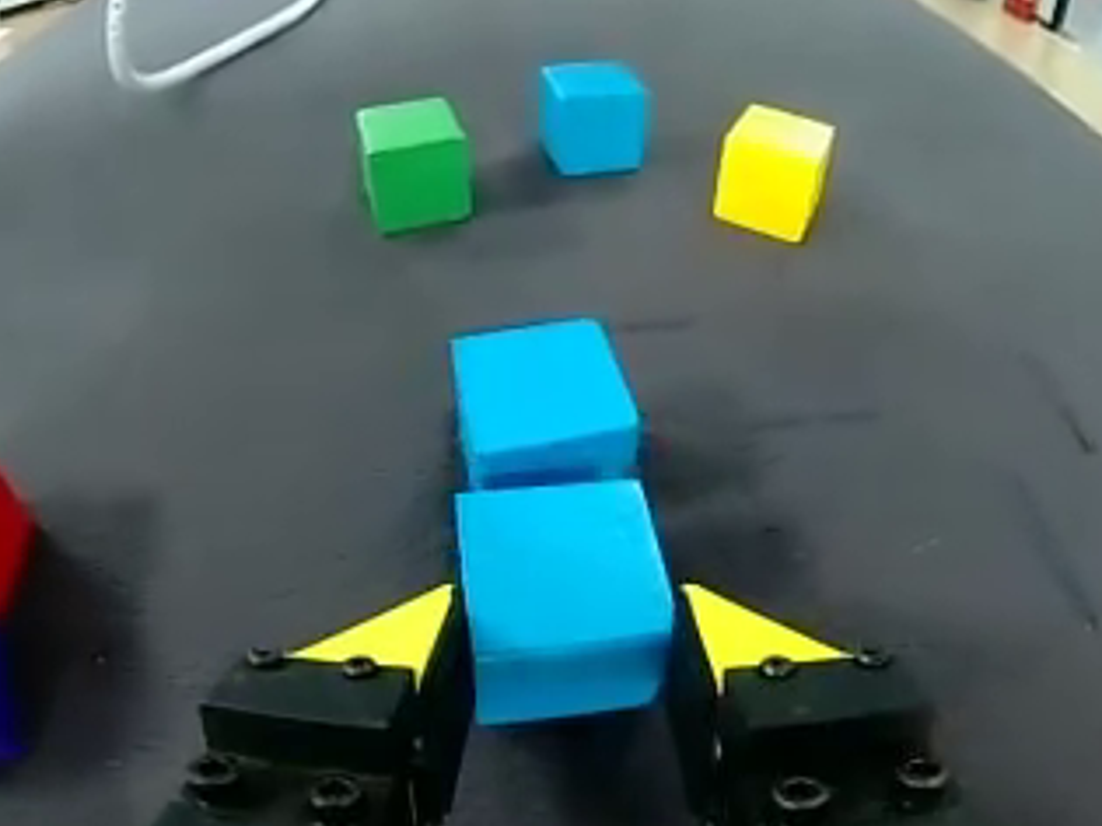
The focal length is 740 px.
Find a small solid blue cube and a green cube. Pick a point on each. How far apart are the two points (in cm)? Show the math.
Small solid blue cube: pixel (592, 99), depth ≈ 23.6 cm
Green cube: pixel (414, 145), depth ≈ 20.6 cm
Difference in the image plane ≈ 5.6 cm
Depth difference = 23.6 - 20.6 = 3.0 cm
Distance = sqrt(difference in the image plane^2 + depth difference^2) = sqrt(5.6^2 + 3.0^2) = 6.4 cm
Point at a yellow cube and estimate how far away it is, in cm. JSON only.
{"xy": [771, 152], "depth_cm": 21.7}
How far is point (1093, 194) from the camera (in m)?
0.28
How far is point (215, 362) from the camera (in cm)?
17.4
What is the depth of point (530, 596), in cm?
10.0
